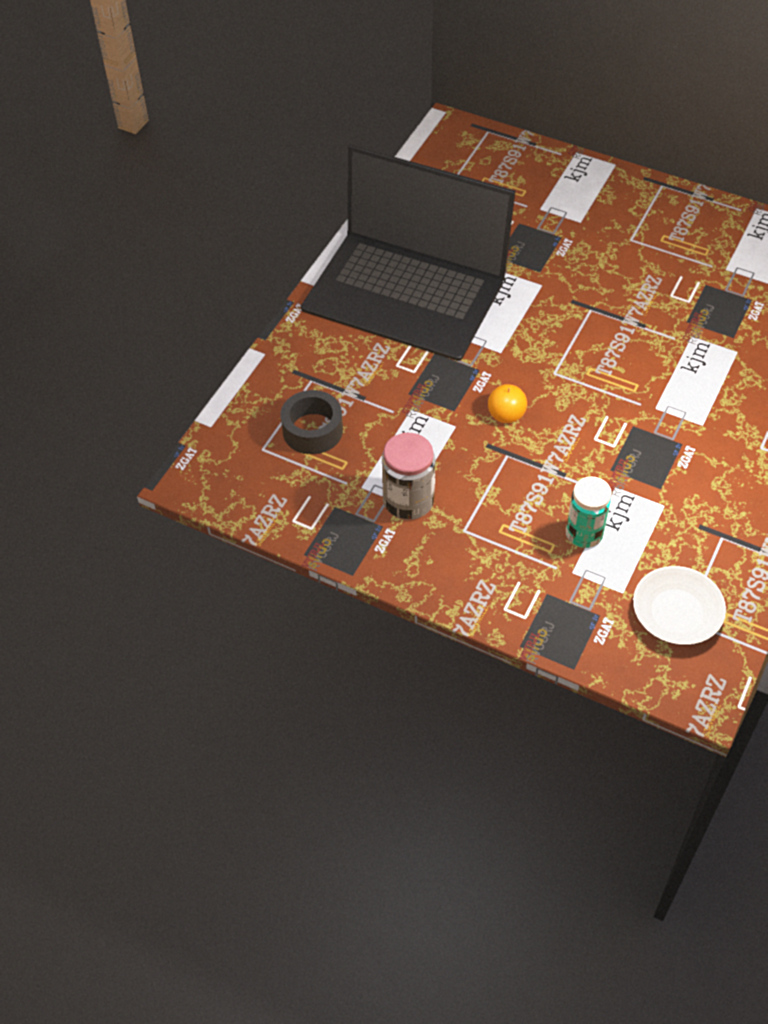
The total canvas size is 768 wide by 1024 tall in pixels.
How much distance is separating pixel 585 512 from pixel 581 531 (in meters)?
0.052

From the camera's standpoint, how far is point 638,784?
107.81 inches

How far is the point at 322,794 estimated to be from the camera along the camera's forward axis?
2736 millimetres

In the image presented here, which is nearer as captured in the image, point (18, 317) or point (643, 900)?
point (643, 900)

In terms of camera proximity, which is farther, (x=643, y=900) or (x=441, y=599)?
(x=643, y=900)

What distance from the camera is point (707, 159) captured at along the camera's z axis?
266.2 centimetres

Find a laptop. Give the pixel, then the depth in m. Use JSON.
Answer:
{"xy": [416, 254], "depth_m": 2.590}

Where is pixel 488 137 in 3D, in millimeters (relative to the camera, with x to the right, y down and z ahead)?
(221, -794, 2809)

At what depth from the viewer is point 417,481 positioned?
7.045 ft

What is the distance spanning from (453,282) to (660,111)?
1.811 feet

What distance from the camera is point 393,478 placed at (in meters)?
2.150

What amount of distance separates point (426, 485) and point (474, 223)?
59.2 centimetres

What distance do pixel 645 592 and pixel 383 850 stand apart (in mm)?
875

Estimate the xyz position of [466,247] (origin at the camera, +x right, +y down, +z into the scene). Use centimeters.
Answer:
(15.7, -50.4, 252.6)

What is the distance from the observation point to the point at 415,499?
2186mm

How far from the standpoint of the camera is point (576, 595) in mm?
2146

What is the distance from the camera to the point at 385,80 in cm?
409.9

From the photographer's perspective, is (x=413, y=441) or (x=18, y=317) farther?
(x=18, y=317)
